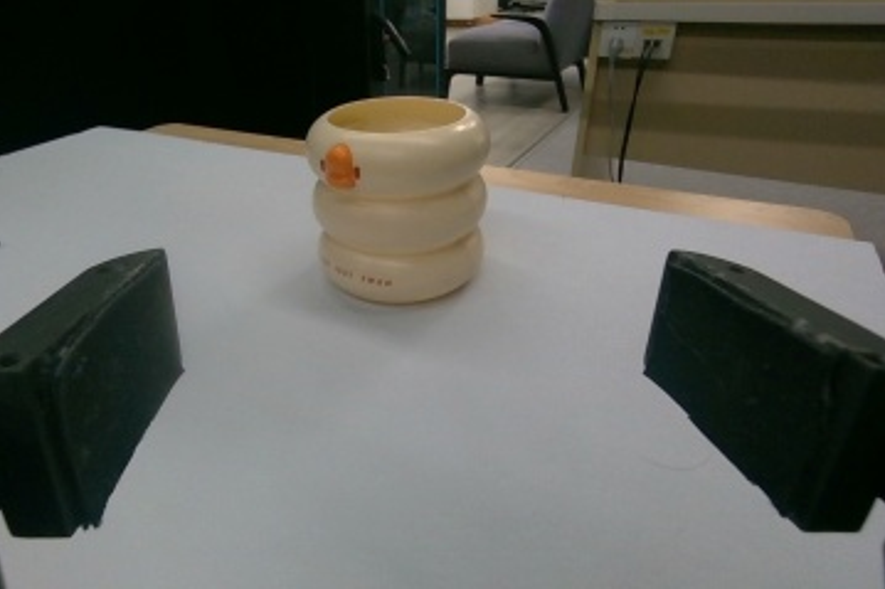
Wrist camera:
gripper aperture needed for the cup, in cm? Tell me briefly.
Approximately 9.5 centimeters.

Camera distance of the cup, in cm? Tell me briefly.
Roughly 27.4 centimeters.

